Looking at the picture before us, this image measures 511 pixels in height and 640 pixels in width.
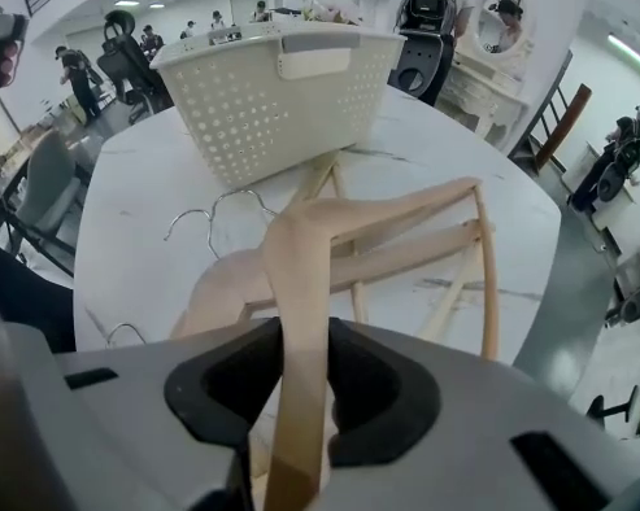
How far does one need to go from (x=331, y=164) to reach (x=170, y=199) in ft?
0.68

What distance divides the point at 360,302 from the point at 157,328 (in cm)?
17.6

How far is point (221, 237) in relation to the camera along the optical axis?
0.589ft

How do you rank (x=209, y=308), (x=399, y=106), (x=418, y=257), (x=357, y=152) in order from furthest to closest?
(x=399, y=106) > (x=357, y=152) > (x=418, y=257) > (x=209, y=308)

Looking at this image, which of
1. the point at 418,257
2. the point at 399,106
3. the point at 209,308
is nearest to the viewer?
the point at 209,308

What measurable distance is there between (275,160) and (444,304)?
8.73 inches

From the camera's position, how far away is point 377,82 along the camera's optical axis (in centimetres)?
16.3

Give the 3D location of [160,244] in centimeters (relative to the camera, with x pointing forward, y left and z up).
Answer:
(17.1, 16.9, 0.6)

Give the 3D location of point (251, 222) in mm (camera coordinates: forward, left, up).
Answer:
(188, 70, 33)

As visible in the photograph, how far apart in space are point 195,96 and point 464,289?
0.924 ft

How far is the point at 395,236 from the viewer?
0.612ft

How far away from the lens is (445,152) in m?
0.26

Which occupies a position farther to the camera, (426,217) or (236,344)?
(426,217)

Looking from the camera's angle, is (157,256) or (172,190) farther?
(172,190)

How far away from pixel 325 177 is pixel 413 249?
0.416 ft

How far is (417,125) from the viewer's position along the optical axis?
0.29 meters

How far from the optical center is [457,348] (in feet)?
0.48

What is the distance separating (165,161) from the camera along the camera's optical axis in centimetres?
22.7

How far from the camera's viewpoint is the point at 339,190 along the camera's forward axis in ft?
0.69

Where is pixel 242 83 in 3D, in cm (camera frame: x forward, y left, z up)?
(10.3, 5.7, 12.5)

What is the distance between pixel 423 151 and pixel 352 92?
15.9cm

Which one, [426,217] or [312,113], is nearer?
[312,113]

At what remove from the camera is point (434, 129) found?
0.949ft
